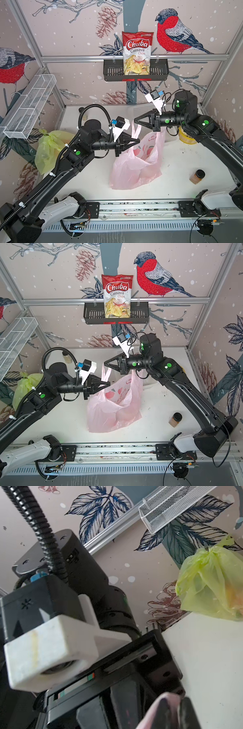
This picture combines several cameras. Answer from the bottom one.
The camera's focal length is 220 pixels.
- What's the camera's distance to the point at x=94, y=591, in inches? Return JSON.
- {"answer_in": 8.7}
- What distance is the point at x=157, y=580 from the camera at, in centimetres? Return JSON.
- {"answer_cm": 74.8}
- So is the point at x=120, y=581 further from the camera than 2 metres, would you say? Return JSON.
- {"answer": false}
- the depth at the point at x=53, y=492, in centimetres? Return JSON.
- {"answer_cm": 59.9}
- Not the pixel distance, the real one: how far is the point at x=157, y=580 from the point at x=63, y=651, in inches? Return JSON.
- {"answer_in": 26.2}
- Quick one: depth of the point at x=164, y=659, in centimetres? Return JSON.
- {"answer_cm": 18.1}
